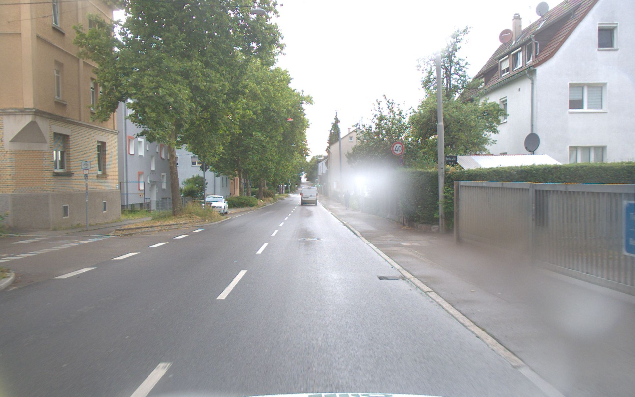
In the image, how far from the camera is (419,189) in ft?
66.9

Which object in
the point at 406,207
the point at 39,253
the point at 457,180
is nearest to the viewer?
the point at 39,253

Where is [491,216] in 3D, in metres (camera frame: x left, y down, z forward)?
(-4.14, 0.50, 13.07)

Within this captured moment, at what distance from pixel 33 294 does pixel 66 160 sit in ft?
65.4

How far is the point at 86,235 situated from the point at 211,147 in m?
11.3

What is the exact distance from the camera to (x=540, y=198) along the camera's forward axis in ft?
34.0

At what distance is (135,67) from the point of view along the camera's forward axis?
2102 centimetres

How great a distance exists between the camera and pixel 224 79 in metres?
29.7

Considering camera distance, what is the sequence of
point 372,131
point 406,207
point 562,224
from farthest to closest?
1. point 372,131
2. point 406,207
3. point 562,224

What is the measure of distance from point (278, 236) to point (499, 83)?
17030 millimetres

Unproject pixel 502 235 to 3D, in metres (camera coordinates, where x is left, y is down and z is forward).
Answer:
(-4.18, 0.89, 12.38)

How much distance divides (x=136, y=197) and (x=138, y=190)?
686mm

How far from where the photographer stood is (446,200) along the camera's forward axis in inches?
749

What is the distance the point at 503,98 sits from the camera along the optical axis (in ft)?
98.8

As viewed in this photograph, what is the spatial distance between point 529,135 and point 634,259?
799 inches

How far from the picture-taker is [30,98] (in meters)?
22.8

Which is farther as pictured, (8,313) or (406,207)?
(406,207)

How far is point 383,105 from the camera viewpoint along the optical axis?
3250cm

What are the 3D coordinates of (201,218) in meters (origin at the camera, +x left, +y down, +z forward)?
(6.05, 1.10, 26.69)

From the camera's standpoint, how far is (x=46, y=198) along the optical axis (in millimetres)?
23520

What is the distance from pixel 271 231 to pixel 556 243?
14336mm

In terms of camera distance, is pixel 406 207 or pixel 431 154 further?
pixel 431 154
